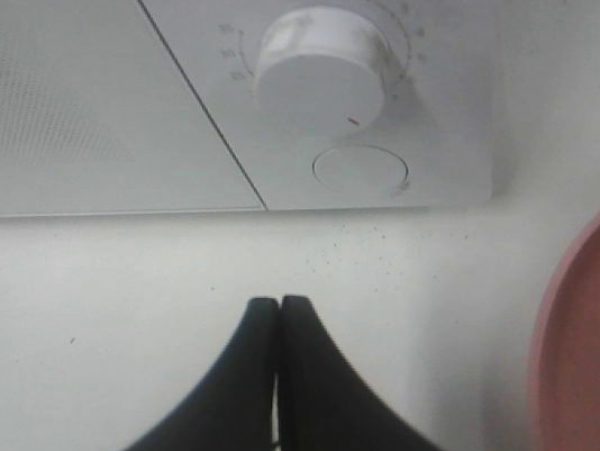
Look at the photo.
How far does the round button at (361, 168) lie from the point of view of this shot, in cm? Roughly is fine. Answer: 19 cm
